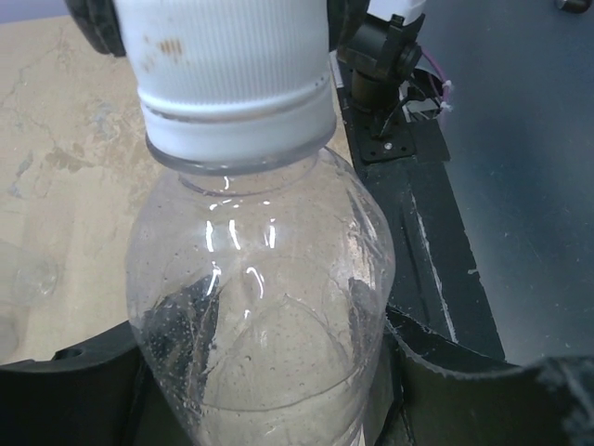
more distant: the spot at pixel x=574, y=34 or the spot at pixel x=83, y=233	spot at pixel x=574, y=34
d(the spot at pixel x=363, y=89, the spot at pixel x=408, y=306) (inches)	10.6
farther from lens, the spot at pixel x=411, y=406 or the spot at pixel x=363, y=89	spot at pixel x=363, y=89
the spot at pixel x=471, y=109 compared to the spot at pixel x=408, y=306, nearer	spot at pixel x=408, y=306
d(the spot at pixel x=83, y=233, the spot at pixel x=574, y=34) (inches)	29.1
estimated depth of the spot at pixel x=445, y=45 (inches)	21.0
